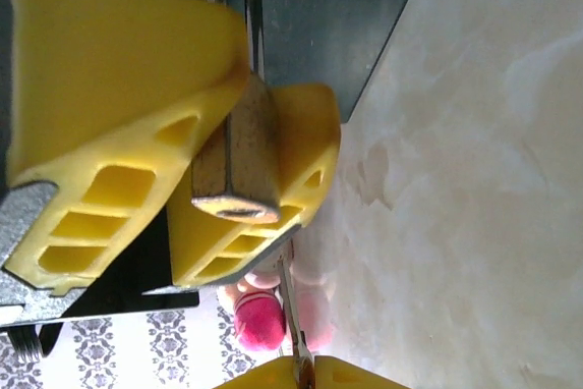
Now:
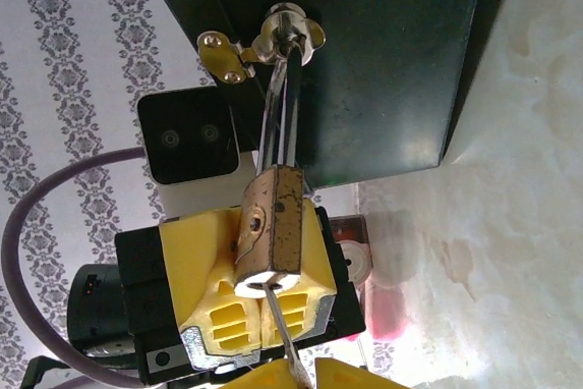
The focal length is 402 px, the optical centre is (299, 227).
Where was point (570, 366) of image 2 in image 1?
[504, 202]
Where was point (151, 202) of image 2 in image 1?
hidden
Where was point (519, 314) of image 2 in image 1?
[440, 182]
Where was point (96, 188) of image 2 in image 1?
out of view
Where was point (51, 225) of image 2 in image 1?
out of view
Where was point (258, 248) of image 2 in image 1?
moved
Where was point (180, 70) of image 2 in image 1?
hidden
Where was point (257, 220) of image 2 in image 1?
moved
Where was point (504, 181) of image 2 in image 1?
[420, 23]
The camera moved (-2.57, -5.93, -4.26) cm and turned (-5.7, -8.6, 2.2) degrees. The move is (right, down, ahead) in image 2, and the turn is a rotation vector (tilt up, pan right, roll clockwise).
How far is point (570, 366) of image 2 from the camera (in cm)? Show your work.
Match in image 1: (504, 202)
Lens distortion: small
Without the rotation = (504, 202) rotated by (5.7, 8.6, -2.2) degrees = (588, 147)
Shift in y = 147 - 366 = -219 px
Pixels from centre = 147 - 227 = -80 px
Depth = (focal length · move down - pixels from centre · move ahead) / shift = (402 · (-5.93) - (-80) · (-4.26)) / (-219) = (-2383.86 - 340.8) / (-219) = -2724.66 / (-219) = 12.4 cm
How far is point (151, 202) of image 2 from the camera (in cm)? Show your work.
Match in image 1: hidden, so can't triangulate
Depth ≈ 76.1 cm
